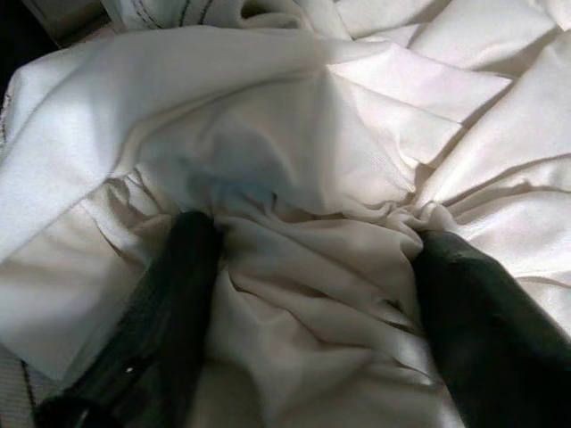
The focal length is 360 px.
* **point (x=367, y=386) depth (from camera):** 7.3 cm
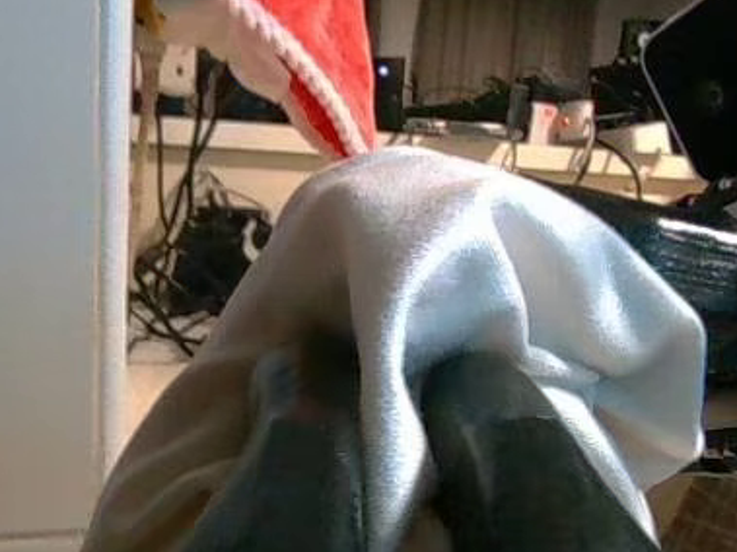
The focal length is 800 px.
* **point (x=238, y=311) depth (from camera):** 11.0 cm
